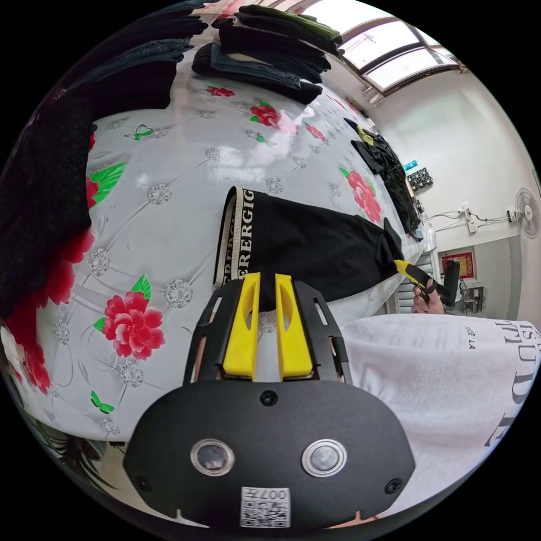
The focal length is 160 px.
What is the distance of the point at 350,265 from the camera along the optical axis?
33.9 centimetres

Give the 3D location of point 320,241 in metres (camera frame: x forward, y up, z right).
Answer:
(0.302, 0.065, 0.097)

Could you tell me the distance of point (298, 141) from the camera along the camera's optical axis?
35.6cm

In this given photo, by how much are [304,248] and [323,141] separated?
46.5 centimetres

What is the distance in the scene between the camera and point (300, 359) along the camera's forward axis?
64 millimetres

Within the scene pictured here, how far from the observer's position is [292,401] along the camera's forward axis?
44 millimetres

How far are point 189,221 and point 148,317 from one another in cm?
14.2

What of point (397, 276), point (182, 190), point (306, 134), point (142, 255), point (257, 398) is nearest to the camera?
point (257, 398)

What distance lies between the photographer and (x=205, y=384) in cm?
4.8

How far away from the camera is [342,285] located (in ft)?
1.036

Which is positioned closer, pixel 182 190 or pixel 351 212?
pixel 182 190

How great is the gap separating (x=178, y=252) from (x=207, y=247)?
4.1cm

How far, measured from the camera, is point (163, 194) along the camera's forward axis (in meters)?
0.184

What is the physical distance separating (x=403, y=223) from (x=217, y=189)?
997 millimetres

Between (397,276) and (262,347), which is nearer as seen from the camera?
(262,347)

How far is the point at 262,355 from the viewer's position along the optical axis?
0.712 ft

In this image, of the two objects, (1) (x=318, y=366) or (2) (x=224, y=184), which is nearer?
(1) (x=318, y=366)

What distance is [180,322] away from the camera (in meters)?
0.178

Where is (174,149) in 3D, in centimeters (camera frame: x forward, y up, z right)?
(19.5, 21.9, -17.1)

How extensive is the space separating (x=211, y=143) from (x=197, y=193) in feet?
0.417

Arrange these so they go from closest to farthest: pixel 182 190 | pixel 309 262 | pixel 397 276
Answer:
pixel 182 190 < pixel 309 262 < pixel 397 276

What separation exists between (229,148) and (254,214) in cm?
17.9

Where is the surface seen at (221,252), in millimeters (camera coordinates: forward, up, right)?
(212, 31, -68)
